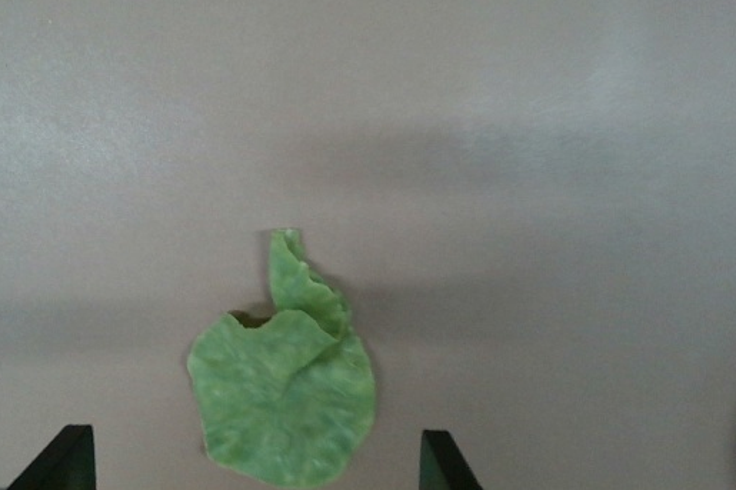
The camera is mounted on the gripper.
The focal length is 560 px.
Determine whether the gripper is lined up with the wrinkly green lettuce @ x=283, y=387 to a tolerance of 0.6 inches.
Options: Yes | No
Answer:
No
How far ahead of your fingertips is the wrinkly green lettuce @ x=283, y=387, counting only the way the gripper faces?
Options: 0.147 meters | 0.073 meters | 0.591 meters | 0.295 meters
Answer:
0.147 meters
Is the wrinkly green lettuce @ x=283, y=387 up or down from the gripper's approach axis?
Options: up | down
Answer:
down
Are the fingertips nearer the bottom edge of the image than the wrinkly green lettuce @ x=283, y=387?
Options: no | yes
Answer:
yes
